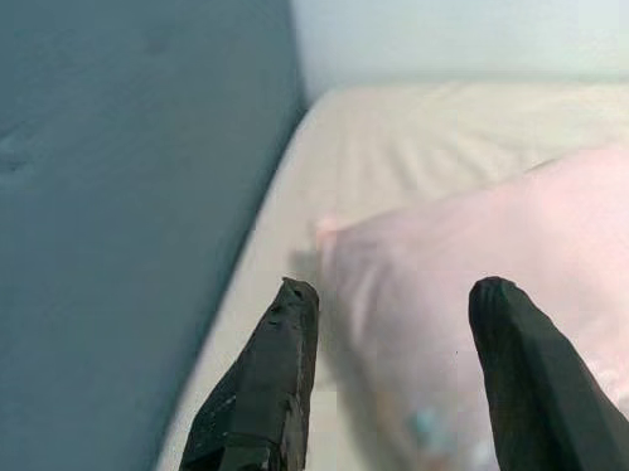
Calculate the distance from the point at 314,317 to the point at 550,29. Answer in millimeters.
898 mm

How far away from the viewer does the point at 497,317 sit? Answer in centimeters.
9.1 cm

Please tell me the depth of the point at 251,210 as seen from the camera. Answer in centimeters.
71.8 cm

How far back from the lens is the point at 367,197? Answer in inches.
27.6 in

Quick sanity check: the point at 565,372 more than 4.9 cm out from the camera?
yes

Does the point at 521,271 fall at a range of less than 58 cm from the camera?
yes

